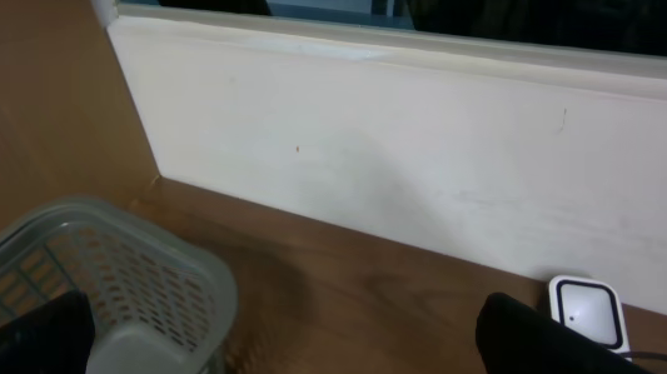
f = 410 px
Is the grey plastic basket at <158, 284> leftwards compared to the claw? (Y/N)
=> Y.
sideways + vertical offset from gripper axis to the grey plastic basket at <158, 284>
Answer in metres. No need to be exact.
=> Left by 0.15m and down by 0.28m.
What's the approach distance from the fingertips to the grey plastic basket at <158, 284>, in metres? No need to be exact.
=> 0.32m.
